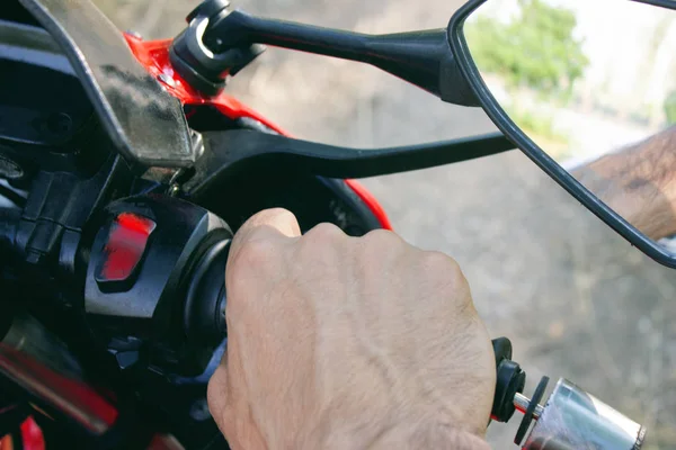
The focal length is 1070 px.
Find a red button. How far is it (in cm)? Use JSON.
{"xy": [124, 248], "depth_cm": 38.1}
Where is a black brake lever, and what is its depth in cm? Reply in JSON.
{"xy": [326, 156], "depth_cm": 45.6}
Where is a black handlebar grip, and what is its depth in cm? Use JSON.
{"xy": [207, 297], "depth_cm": 39.0}
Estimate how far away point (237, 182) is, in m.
0.463
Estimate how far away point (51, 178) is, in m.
0.410
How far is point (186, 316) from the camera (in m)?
0.388
